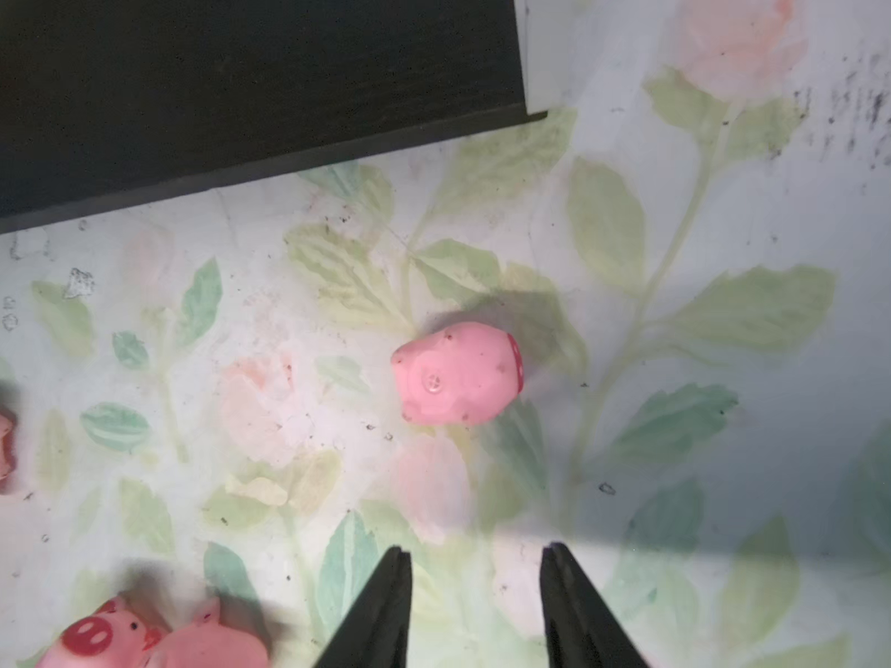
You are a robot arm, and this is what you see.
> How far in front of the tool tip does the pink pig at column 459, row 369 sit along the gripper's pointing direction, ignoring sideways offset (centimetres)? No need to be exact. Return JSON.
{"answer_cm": 4}
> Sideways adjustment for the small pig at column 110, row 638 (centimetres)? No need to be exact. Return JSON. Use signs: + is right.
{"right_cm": -14}
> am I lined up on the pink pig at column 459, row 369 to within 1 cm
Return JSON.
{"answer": false}
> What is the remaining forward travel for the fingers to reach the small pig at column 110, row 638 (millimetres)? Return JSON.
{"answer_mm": 17}
